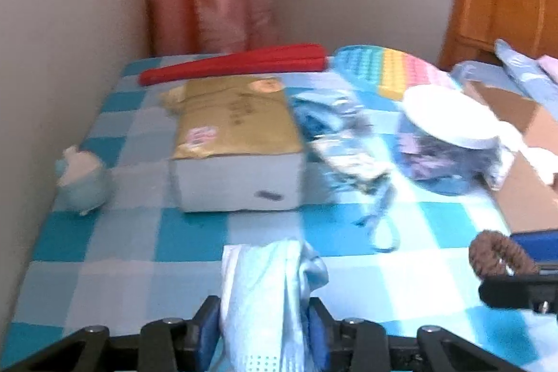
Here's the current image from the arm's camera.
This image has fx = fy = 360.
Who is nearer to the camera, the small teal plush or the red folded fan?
The small teal plush is in front.
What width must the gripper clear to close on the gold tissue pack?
It measures about 9.1 centimetres.
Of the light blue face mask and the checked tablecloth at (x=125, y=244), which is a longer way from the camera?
The checked tablecloth.
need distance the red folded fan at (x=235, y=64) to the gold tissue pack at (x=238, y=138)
Approximately 27.2 centimetres.
